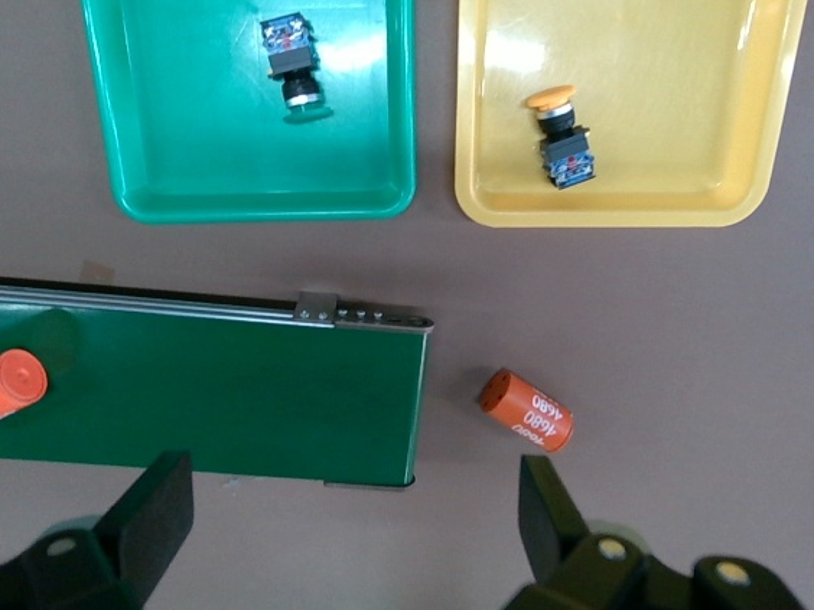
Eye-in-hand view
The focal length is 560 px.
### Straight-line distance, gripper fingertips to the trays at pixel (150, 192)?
around 0.398 metres

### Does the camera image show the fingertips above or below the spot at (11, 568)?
above

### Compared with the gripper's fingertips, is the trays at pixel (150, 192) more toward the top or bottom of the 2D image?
top

